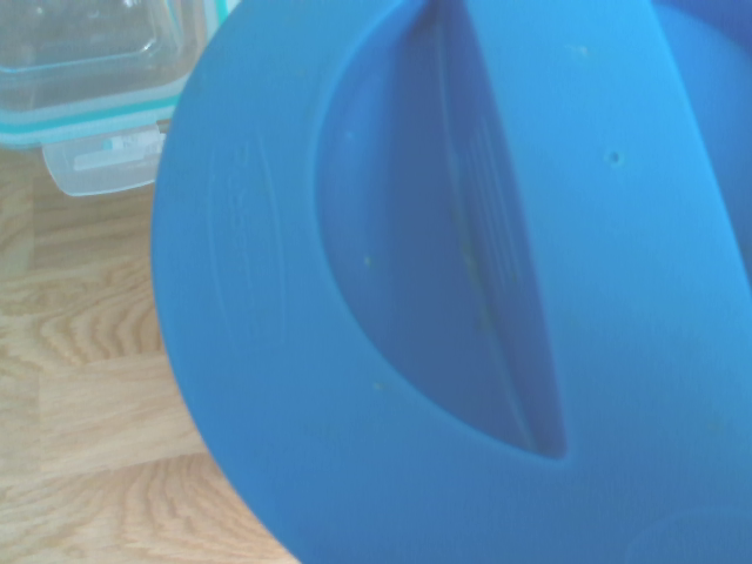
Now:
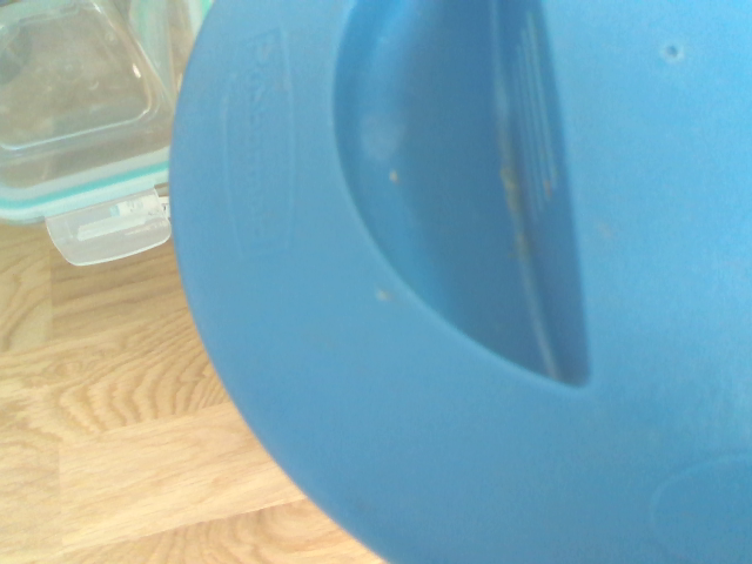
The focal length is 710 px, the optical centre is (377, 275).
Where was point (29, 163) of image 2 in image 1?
[23, 88]
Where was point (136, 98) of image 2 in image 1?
[140, 30]
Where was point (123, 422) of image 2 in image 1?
[106, 355]
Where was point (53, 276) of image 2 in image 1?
[35, 206]
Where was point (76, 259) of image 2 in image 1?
[70, 189]
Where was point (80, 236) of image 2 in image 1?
[76, 166]
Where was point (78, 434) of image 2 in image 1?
[59, 364]
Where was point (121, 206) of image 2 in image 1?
[116, 140]
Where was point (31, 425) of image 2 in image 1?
[10, 353]
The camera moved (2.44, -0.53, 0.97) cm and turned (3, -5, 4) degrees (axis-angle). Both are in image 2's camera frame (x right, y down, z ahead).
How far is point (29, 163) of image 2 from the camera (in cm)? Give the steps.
Match in image 1: (23, 88)
Lens distortion: small
With the camera's turn undone = (23, 88) rotated by (-3, 5, -4) degrees = (91, 155)
Parallax in x = 91 - 29 = 62 px
Pixels from centre = 91 - 377 = -286 px
Depth = (focal length * move right - pixels from centre * move ahead) / parallax = (710 * 2.44 - (-286) * 0.97) / 62 = (1732.4 - (-277.42)) / 62 = 2009.82 / 62 = 32.4 cm
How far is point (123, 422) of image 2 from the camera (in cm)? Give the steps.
Match in image 1: (106, 355)
Lens distortion: small
With the camera's turn undone = (106, 355) rotated by (-3, 5, -4) degrees = (180, 406)
Parallax in x = 180 - 123 = 57 px
Pixels from centre = 180 - 377 = -197 px
Depth = (focal length * move right - pixels from centre * move ahead) / parallax = (710 * 2.44 - (-197) * 0.97) / 57 = (1732.4 - (-191.09)) / 57 = 1923.49 / 57 = 33.7 cm
